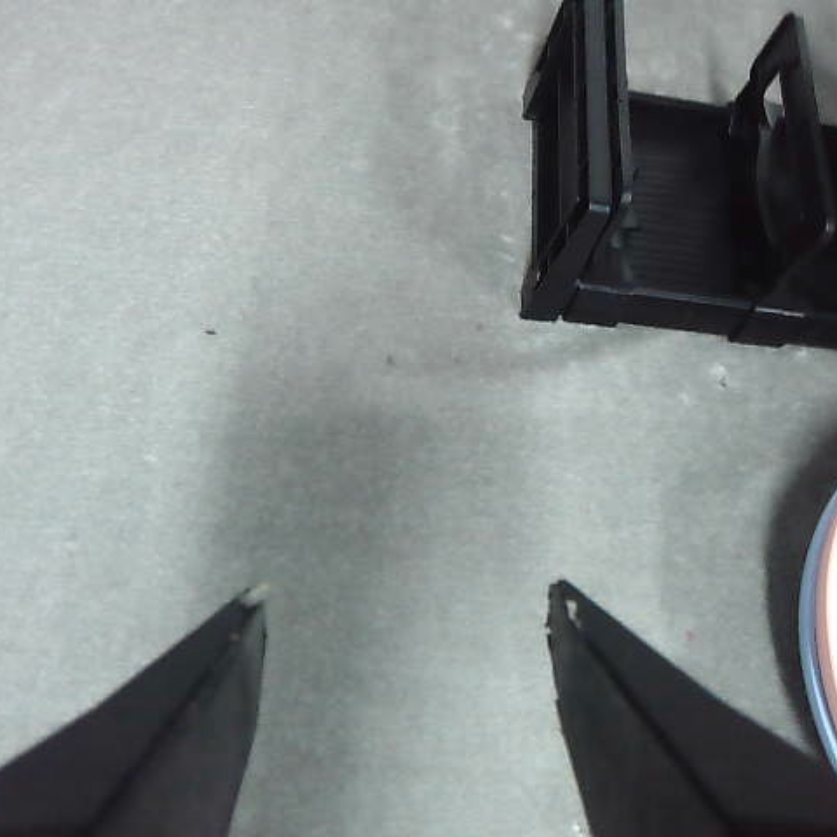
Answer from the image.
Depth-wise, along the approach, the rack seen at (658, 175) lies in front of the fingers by 28.1 cm.
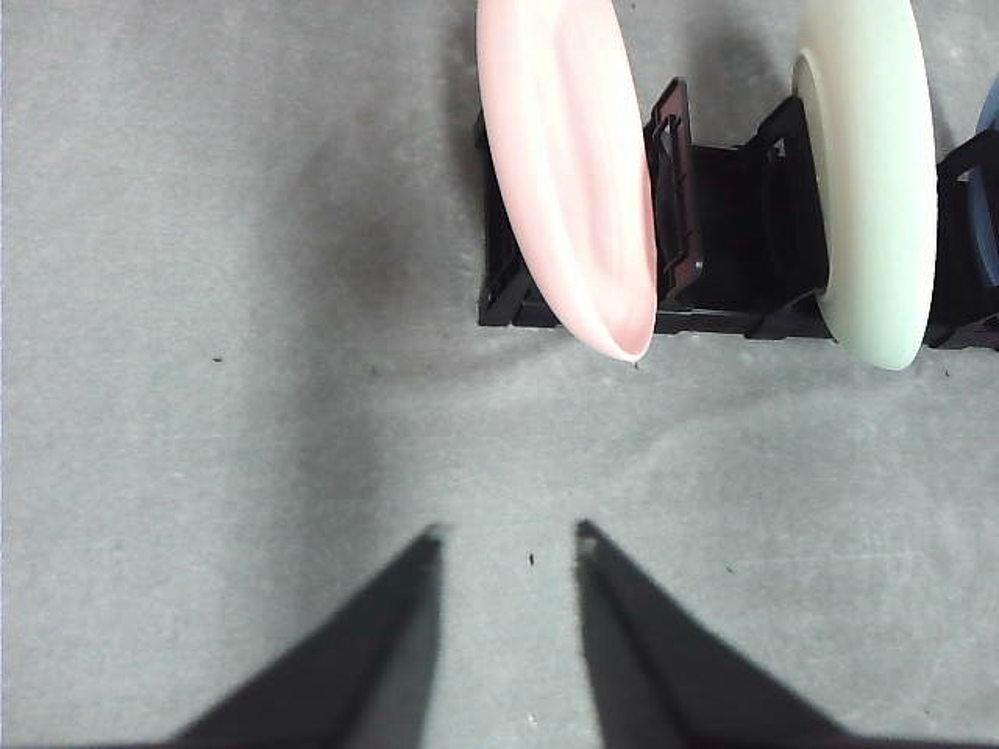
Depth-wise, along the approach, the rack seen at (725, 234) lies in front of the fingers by 32.0 cm.
